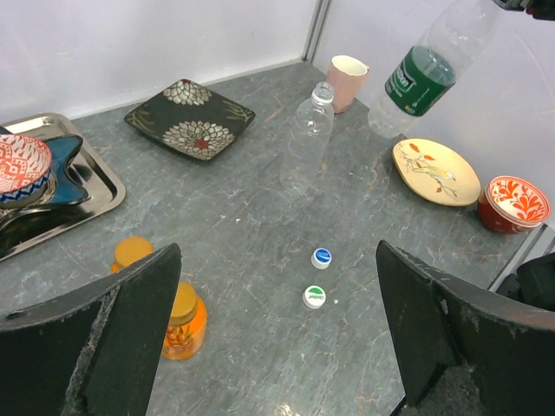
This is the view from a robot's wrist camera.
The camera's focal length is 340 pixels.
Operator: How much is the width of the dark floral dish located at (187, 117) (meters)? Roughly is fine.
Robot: 0.19 m
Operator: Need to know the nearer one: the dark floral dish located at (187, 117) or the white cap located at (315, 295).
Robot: the white cap
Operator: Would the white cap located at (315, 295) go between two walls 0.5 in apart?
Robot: no
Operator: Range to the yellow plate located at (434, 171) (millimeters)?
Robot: 751 mm
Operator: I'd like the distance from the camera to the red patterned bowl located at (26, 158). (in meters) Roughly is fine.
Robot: 0.51 m
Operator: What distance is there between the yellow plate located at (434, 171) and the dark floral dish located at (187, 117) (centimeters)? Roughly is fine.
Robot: 54 cm
